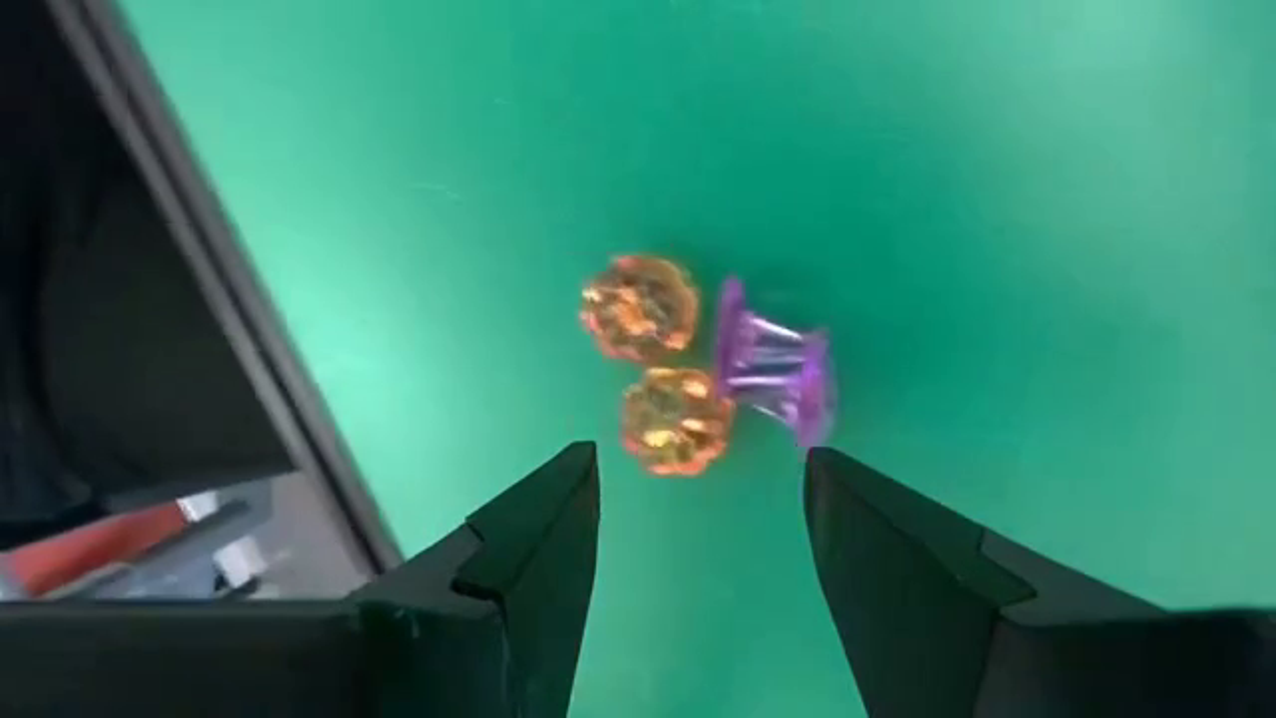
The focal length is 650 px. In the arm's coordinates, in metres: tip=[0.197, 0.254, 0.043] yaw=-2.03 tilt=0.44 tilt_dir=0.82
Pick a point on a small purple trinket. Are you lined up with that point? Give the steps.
Small purple trinket: pixel (772, 361)
Where the gripper would land: (735, 441)
Offset right in the picture ≈ 0.006 m
Offset up in the picture ≈ 0.017 m
Picture right, in the arm's axes = (cos(yaw), sin(yaw)) = (cos(-2.03), sin(-2.03)) = (-0.443, -0.896)
Picture up, in the arm's axes = (-sin(yaw), cos(yaw)) = (0.896, -0.443)
Move = offset right * picture right + offset up * picture up = 0.006 * (-0.443, -0.896) + 0.017 * (0.896, -0.443) = (0.013, -0.013) m
New position = tip + move = (0.197, 0.254) + (0.013, -0.013) = (0.210, 0.241) m
Length of the move = sqrt(0.013^2 + (-0.013)^2) = 0.018 m
Lined up (within 0.02 m)? 0.018 < 0.02, so yes
